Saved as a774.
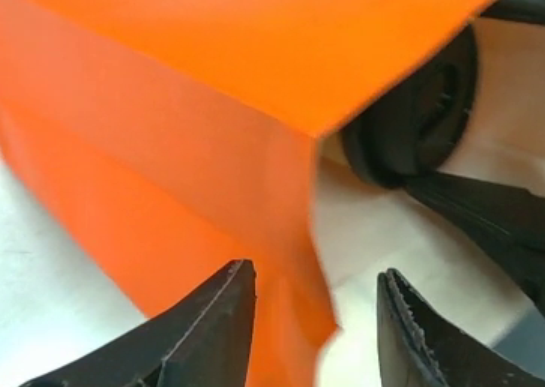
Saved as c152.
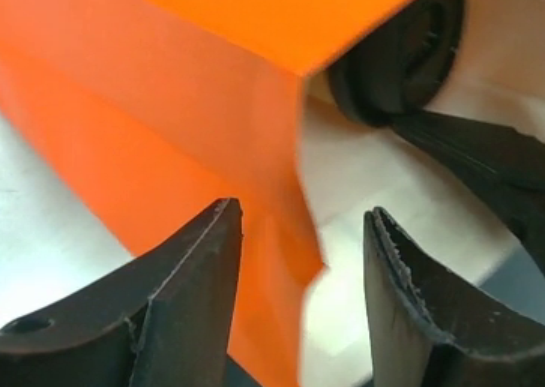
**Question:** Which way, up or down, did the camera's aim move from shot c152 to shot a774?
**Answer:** up

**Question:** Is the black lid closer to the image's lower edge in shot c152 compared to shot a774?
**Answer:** no

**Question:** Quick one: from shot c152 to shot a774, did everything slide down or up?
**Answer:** down

